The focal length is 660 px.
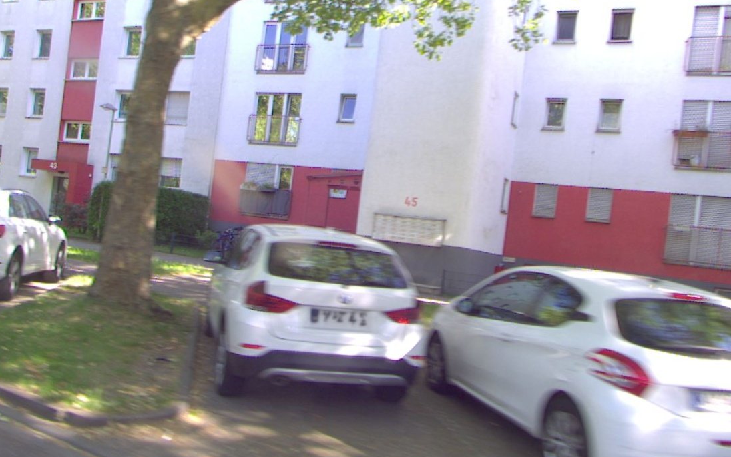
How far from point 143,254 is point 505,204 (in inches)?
616

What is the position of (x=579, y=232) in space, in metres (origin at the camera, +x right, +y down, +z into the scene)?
(6.87, 0.13, 21.02)

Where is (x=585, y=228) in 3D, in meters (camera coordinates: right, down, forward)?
(7.00, 0.01, 20.93)

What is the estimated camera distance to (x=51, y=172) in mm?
29847

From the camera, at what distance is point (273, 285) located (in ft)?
17.3

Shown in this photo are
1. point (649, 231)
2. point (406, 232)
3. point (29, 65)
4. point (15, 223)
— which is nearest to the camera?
point (15, 223)

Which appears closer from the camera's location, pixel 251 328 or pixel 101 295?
pixel 251 328

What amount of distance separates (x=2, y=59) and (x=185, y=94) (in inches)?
475

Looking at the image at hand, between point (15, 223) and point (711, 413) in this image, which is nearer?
point (711, 413)

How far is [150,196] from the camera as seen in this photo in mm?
8063

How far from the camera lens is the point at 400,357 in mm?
5457

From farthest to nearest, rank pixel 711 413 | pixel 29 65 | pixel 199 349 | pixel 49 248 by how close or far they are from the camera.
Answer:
pixel 29 65
pixel 49 248
pixel 199 349
pixel 711 413

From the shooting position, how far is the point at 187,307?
10.3 meters

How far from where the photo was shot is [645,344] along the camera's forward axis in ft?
13.9

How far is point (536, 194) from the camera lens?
2171 centimetres

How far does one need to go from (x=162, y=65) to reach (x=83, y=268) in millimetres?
8231

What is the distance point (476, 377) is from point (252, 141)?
72.2ft

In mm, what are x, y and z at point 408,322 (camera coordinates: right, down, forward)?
(376, 780, 5636)

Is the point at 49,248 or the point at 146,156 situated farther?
the point at 49,248

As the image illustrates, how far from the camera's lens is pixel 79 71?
31.8m

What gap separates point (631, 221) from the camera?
20368 mm

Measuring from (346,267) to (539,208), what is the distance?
15813 mm

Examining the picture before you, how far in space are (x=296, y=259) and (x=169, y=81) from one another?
363cm
